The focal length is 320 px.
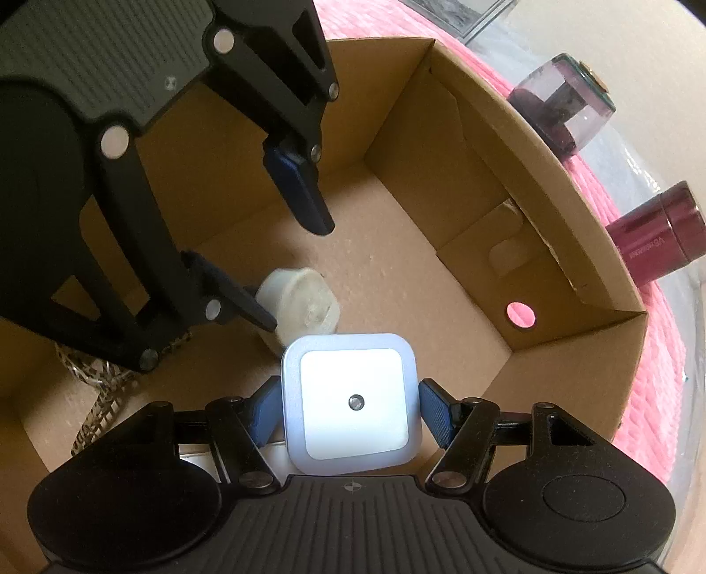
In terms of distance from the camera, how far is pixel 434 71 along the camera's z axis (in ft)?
0.508

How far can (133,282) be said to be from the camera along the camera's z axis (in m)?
0.162

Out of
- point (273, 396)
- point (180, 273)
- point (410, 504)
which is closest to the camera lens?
point (410, 504)

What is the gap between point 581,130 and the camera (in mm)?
307

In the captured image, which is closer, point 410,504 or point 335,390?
point 410,504

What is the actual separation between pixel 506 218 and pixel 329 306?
0.119 m

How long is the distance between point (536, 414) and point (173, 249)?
0.109 metres

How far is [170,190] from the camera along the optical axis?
13.1 cm

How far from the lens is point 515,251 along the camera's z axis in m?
0.190

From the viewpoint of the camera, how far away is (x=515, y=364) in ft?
0.736

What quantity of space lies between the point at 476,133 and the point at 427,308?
0.123m

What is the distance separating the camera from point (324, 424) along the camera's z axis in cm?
12.0

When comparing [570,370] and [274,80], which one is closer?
[274,80]

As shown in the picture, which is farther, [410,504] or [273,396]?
[273,396]

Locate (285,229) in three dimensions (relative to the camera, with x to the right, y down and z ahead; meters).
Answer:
(-0.044, -0.049, 0.210)

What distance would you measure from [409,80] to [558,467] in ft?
0.697

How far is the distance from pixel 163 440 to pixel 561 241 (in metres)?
0.202

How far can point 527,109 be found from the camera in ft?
1.091

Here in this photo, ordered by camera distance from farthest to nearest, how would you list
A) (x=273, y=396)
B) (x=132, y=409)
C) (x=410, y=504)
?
(x=132, y=409), (x=273, y=396), (x=410, y=504)

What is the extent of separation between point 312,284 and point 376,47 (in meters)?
0.129

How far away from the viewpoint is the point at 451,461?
6.2cm

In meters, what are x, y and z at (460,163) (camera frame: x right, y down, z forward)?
(0.067, -0.088, 0.184)

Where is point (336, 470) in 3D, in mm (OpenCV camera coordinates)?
(-6, 63, 115)
